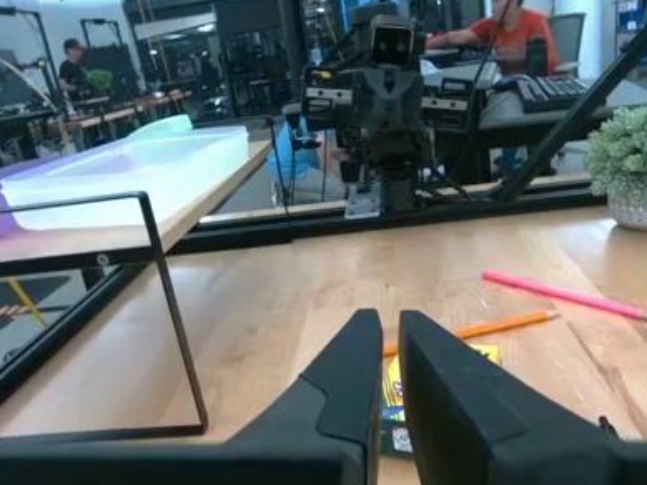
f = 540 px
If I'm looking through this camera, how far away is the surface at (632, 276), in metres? 0.510
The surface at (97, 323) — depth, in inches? 23.8
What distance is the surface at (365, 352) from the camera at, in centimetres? 8.4
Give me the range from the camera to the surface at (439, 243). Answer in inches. 26.4
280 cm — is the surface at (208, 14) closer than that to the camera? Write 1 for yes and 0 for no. 0
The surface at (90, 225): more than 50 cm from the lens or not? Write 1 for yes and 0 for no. 0
